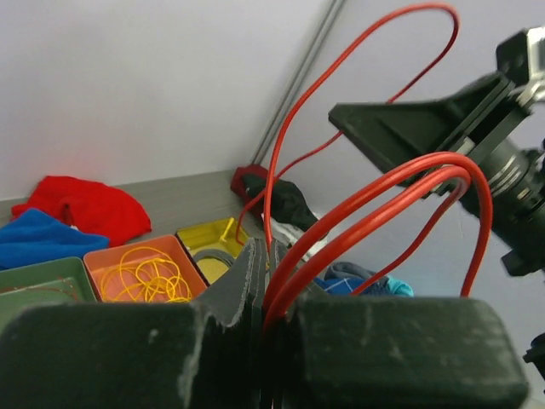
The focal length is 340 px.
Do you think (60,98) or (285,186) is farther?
(285,186)

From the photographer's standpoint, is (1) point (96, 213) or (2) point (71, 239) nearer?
(2) point (71, 239)

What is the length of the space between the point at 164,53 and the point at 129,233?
37.4cm

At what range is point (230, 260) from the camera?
2.592 feet

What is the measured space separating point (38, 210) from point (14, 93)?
20.6 centimetres

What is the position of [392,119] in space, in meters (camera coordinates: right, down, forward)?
(0.092, -0.066, 0.256)

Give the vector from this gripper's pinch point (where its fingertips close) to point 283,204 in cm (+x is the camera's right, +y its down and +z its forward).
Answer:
(2.8, -2.2, 70.6)

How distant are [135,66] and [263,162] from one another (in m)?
0.545

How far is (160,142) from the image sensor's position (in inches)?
32.28

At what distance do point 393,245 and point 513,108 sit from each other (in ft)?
2.191

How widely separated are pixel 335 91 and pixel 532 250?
72.2 centimetres

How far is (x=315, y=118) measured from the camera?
950 mm

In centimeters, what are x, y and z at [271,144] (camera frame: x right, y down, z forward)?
(-0.7, -19.8, 107.6)

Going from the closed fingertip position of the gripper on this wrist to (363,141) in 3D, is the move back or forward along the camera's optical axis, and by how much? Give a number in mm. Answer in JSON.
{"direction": "forward", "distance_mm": 109}

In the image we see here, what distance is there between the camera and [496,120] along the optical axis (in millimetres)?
239

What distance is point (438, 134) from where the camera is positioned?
252mm

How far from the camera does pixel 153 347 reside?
0.031 m

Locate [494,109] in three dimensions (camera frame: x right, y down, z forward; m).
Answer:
(0.160, -0.070, 0.239)

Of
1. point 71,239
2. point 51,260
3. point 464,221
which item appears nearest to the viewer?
point 51,260

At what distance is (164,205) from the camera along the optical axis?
84.5 cm

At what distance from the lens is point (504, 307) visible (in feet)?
2.346

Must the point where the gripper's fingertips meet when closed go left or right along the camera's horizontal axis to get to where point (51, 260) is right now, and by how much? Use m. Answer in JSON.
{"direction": "left", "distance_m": 0.378}

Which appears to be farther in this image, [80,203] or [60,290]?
[80,203]

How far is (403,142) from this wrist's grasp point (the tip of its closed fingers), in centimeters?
16.2

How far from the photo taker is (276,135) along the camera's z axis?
105.6cm

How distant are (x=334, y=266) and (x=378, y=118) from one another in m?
0.577

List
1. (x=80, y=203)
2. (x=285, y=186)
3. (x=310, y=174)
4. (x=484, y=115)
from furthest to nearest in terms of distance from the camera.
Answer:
1. (x=310, y=174)
2. (x=285, y=186)
3. (x=80, y=203)
4. (x=484, y=115)
